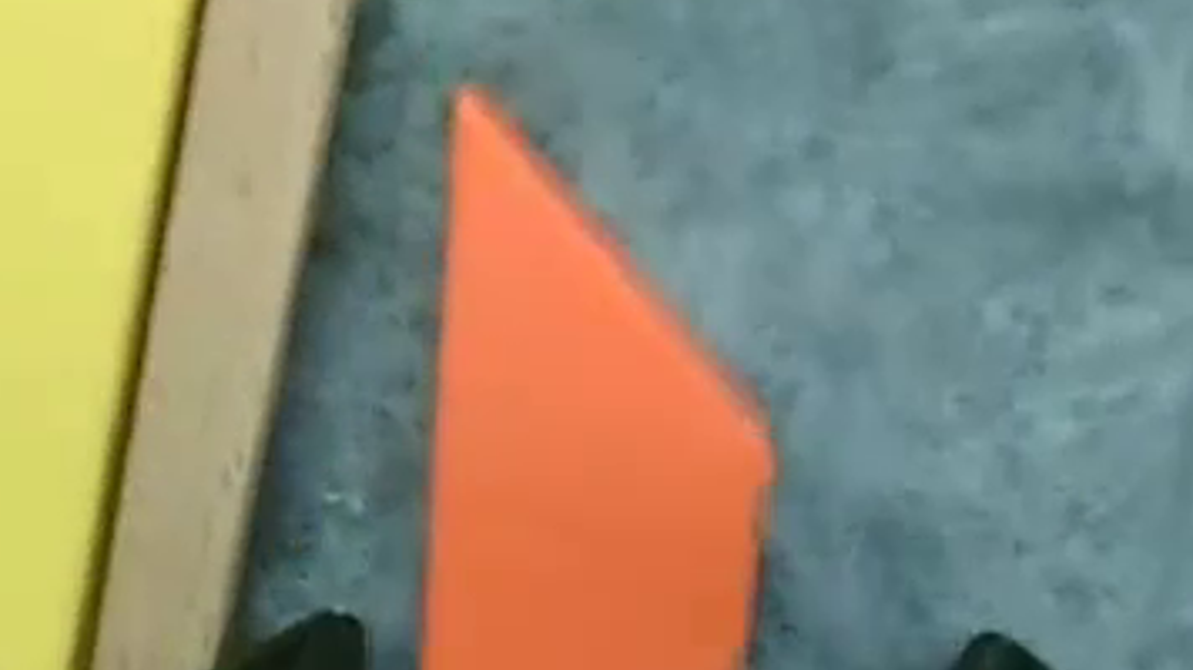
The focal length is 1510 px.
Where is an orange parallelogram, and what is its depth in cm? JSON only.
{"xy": [591, 547], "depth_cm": 11.3}
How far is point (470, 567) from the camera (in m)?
0.12
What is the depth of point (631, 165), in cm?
11.1
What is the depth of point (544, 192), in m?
0.10
